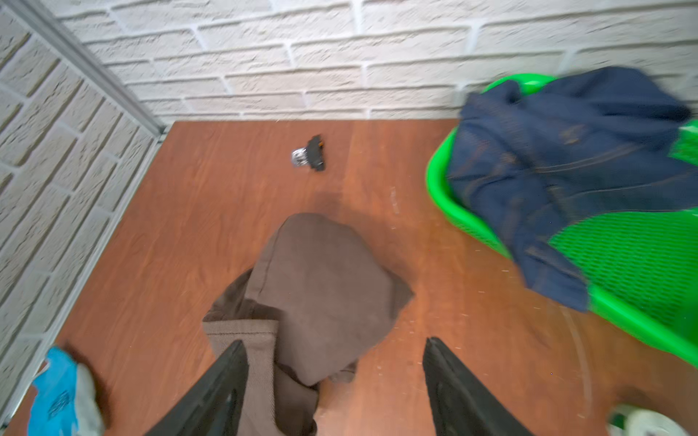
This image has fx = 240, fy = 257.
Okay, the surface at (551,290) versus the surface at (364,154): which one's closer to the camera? The surface at (551,290)
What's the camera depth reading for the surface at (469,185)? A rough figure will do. Roughly 13 inches
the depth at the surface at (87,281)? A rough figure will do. Roughly 20 inches
